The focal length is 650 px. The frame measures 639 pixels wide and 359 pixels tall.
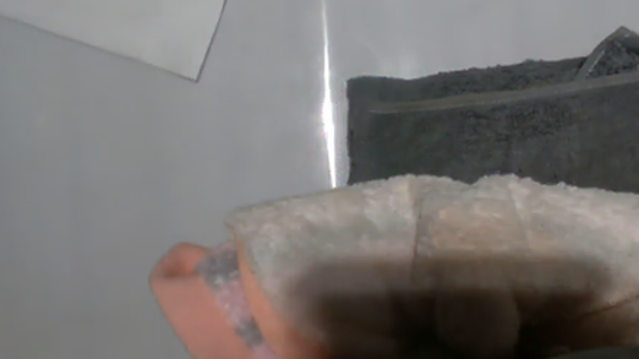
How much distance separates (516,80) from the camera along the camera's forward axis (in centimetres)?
35.9

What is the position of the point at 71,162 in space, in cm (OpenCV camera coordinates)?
(-14.6, -1.0, 39.9)

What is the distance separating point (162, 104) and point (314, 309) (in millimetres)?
272

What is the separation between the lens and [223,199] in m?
0.40

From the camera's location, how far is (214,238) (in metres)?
0.40

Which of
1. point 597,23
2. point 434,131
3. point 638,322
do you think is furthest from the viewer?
point 597,23

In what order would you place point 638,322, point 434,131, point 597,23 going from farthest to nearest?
point 597,23 > point 434,131 > point 638,322

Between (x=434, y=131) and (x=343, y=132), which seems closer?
(x=434, y=131)

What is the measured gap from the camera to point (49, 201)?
0.40 metres

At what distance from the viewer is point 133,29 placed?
1.309 ft

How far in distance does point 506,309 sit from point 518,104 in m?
0.22

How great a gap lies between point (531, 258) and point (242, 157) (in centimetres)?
26.7

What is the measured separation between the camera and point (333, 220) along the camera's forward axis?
16.0cm

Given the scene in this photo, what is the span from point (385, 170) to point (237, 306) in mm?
193

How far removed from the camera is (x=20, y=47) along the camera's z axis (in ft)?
1.32

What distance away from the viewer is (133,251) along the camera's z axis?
1.299 feet

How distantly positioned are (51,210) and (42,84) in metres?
0.07

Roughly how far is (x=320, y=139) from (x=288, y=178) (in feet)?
0.10

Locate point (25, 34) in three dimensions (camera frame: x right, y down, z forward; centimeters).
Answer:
(-17.3, -8.6, 40.1)

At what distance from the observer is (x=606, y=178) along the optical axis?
0.35 meters

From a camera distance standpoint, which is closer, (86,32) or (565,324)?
(565,324)

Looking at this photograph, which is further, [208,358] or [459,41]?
[459,41]

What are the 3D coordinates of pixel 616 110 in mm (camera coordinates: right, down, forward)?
(160, -37, 346)
